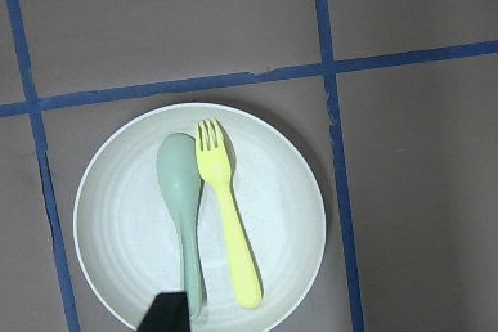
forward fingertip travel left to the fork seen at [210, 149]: 12.3 in
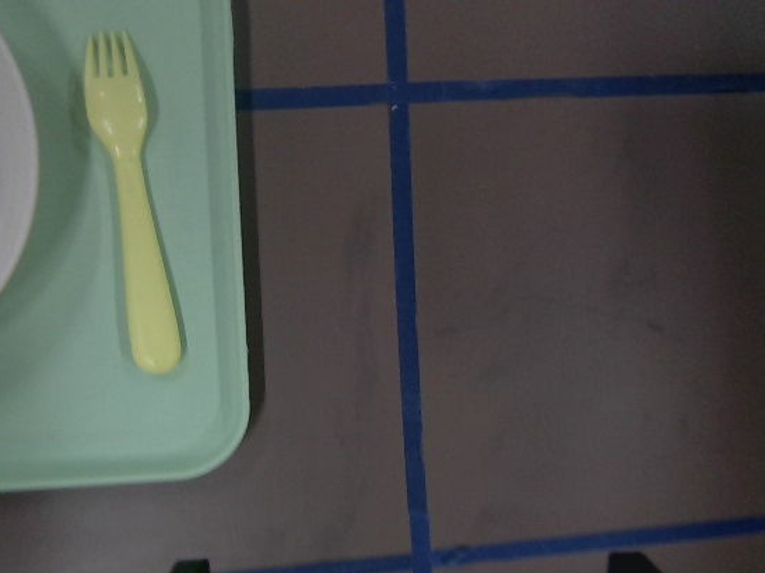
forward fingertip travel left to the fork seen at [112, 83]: 6.0 in
